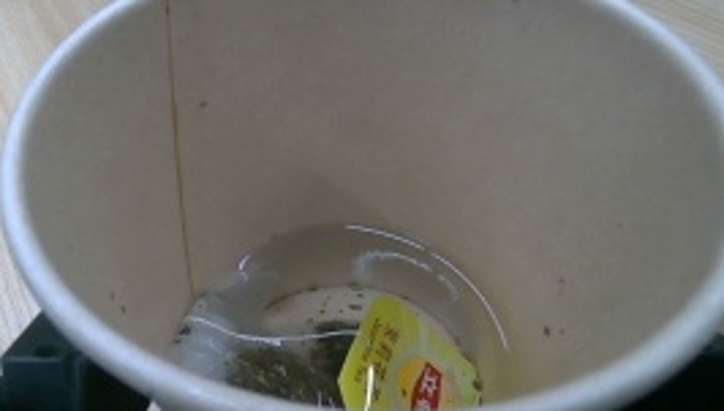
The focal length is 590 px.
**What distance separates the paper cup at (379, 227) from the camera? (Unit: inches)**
5.1 inches

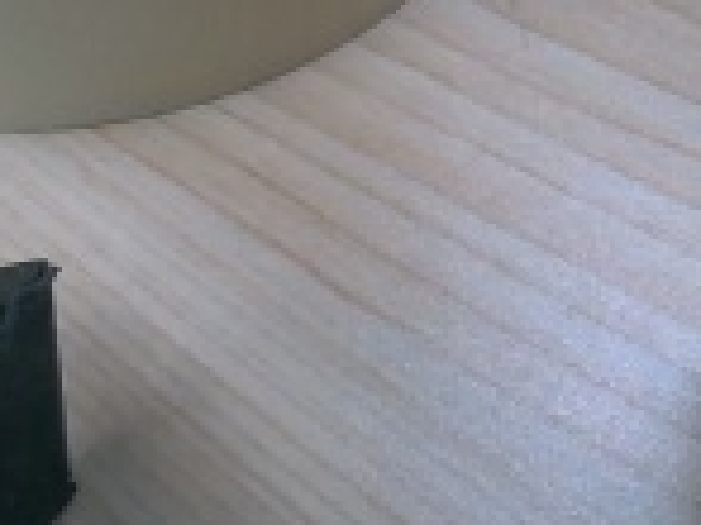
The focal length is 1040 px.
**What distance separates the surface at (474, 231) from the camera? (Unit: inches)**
4.6 inches

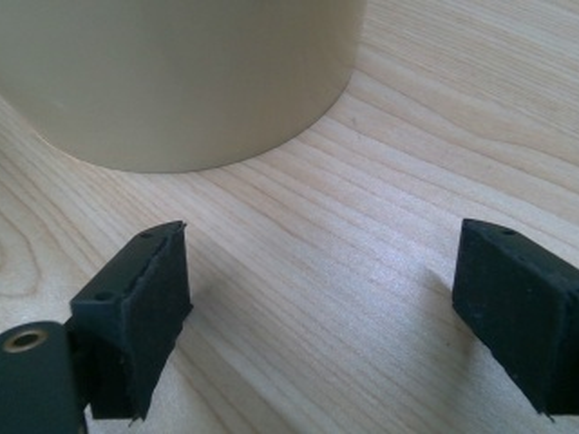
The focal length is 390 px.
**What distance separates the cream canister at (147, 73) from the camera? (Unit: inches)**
3.5 inches

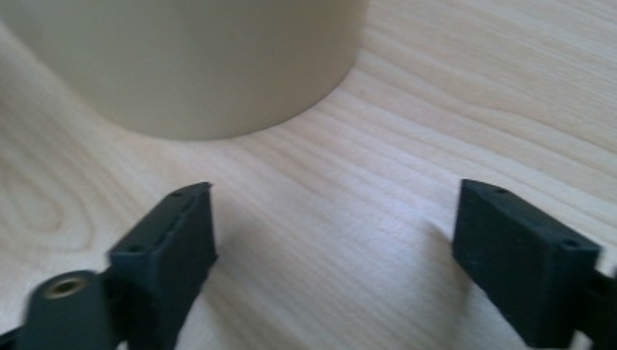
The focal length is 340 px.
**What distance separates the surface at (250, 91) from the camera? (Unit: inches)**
4.2 inches

